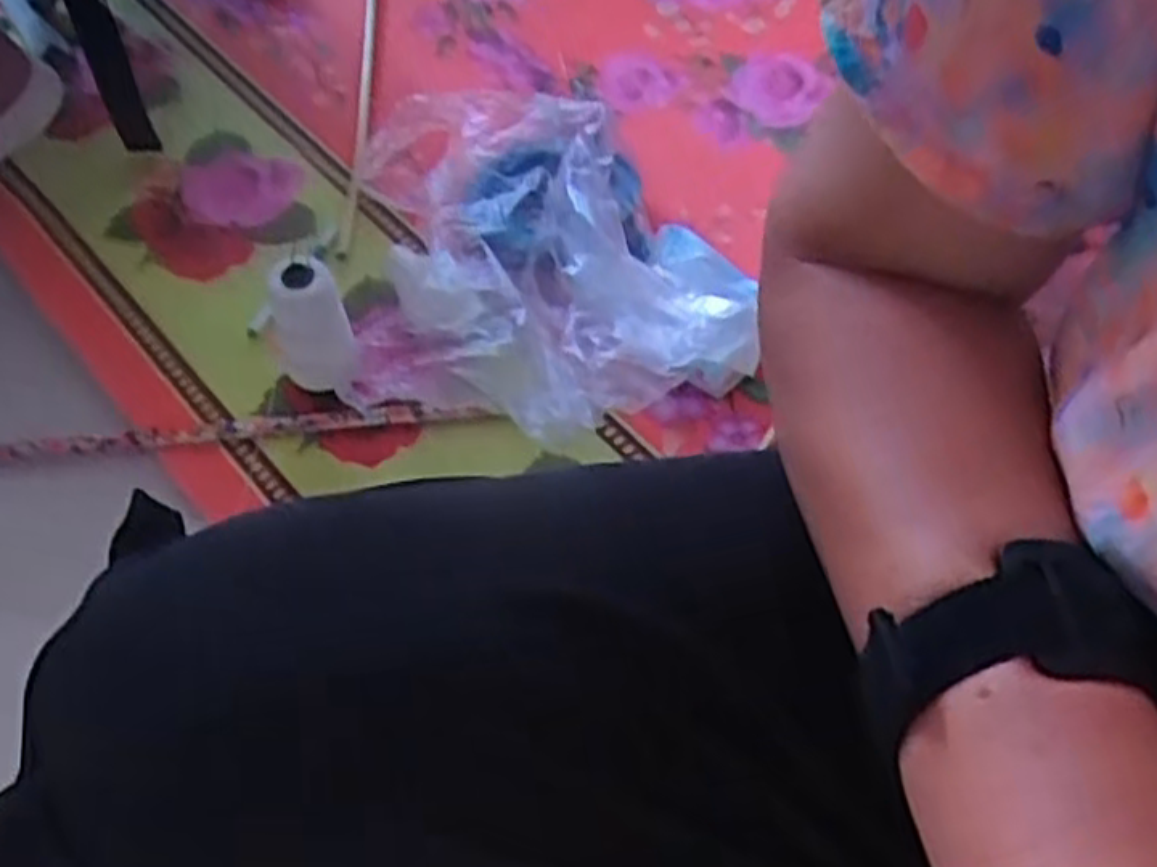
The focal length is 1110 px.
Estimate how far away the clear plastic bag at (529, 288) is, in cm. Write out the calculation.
Endpoints: (358, 326), (758, 326)
Actual size ≈ 29.9 cm
Apparent size = 758 − 358 = 400 px
Depth = focal length × actual size ÷ apparent size = 1110 × 29.9 ÷ 400 = 83.0 cm
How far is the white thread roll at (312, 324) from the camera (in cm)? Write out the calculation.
Endpoints: (293, 257), (331, 391)
Actual size ≈ 9.9 cm
Apparent size = √((331 − 293)² + (391 − 257)²) = 139 px
Depth = focal length × actual size ÷ apparent size = 1110 × 9.9 ÷ 139 = 79.1 cm
